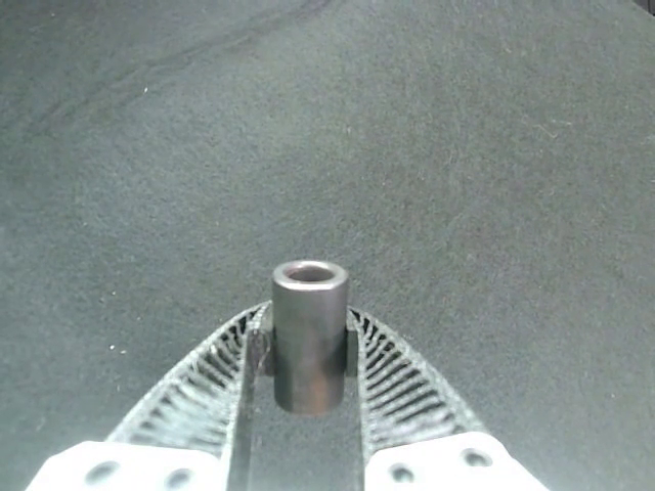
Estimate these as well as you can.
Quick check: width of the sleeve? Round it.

2 cm

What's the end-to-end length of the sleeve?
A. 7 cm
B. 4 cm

B. 4 cm

